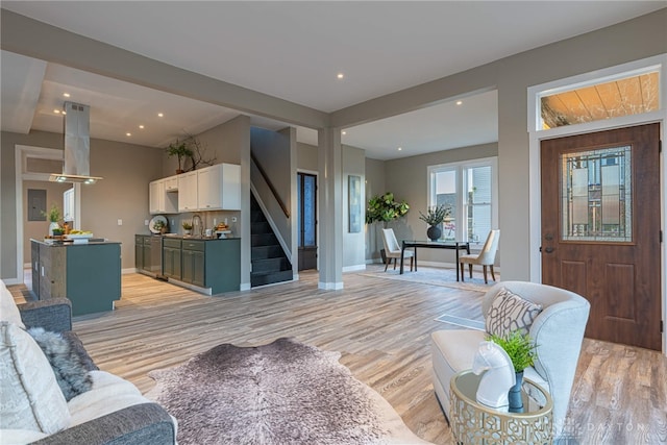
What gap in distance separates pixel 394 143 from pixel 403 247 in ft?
8.64

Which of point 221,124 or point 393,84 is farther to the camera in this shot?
point 221,124

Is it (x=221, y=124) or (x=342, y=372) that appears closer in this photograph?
(x=342, y=372)

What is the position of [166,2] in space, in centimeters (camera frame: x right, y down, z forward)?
(-141, -186, 286)

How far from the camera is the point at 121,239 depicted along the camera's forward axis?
7863mm

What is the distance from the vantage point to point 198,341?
3354 millimetres

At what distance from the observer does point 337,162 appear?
599 centimetres

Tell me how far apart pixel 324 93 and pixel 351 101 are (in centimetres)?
56

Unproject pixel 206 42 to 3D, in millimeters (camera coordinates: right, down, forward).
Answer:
(-1306, -1860, 3488)

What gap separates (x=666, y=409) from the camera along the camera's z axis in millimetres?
2105

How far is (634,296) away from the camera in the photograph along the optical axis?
3137 millimetres

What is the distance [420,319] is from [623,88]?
3.13m

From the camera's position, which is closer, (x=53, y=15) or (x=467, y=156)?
(x=53, y=15)

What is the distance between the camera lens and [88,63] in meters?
3.42

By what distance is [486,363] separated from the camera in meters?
1.27

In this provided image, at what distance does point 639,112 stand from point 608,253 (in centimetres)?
134

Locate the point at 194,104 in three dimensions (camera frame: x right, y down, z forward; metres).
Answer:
(-2.23, -1.88, 5.41)

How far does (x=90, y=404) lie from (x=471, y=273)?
677 cm

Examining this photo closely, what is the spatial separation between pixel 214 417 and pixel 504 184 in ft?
11.8

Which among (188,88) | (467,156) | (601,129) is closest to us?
(601,129)

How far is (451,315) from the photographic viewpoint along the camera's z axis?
425 centimetres

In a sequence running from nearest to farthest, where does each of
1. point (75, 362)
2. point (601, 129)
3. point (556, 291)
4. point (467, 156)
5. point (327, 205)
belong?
point (75, 362) → point (556, 291) → point (601, 129) → point (327, 205) → point (467, 156)

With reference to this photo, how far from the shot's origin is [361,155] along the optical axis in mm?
8969
